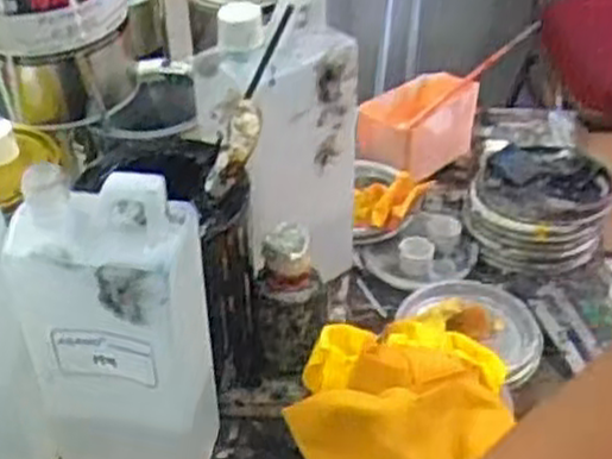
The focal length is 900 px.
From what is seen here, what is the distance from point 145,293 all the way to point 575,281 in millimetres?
393

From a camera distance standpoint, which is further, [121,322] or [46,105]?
[46,105]

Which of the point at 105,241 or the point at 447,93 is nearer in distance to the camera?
the point at 105,241

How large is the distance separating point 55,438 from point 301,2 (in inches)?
12.55

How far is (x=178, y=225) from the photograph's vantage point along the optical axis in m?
0.470

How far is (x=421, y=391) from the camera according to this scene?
515 millimetres

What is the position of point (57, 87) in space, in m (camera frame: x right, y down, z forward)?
(-0.166, -0.094, 0.600)

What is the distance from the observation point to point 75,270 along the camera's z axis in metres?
0.451

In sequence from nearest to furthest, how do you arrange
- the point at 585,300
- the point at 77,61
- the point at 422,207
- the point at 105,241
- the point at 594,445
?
1. the point at 594,445
2. the point at 105,241
3. the point at 77,61
4. the point at 585,300
5. the point at 422,207

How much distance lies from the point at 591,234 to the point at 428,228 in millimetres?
123

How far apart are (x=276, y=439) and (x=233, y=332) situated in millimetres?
80

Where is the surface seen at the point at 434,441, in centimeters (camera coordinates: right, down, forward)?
(7.2, 11.9, 50.5)

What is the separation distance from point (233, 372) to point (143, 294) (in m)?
0.163

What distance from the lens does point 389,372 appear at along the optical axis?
52.3cm

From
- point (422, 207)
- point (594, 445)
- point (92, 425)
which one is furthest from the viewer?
point (422, 207)

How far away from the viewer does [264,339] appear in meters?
0.598

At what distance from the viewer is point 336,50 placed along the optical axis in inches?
23.56

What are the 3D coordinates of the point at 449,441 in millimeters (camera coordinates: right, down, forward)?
(81, 120, 510)

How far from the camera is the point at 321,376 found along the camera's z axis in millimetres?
546

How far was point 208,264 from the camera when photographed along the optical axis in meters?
0.553

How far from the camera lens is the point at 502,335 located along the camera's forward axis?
0.663 m

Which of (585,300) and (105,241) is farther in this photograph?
(585,300)

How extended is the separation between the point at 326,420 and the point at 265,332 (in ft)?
0.358
